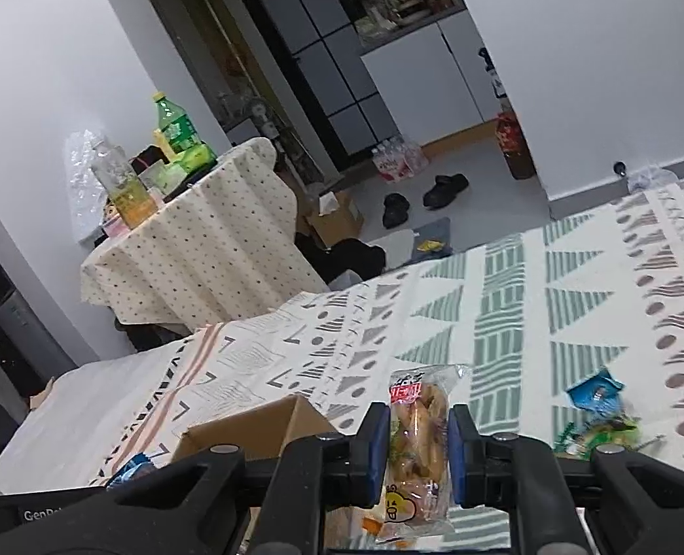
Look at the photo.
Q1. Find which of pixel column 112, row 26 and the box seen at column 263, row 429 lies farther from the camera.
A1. pixel column 112, row 26

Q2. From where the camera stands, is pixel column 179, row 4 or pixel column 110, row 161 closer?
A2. pixel column 110, row 161

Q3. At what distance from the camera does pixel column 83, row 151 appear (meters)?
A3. about 1.80 m

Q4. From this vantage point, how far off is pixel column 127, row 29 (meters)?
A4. about 1.62 m

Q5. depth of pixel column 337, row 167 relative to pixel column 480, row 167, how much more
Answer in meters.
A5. about 1.38 m

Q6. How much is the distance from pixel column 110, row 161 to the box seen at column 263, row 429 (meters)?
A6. about 0.80 m

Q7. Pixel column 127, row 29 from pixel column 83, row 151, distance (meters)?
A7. about 0.53 m

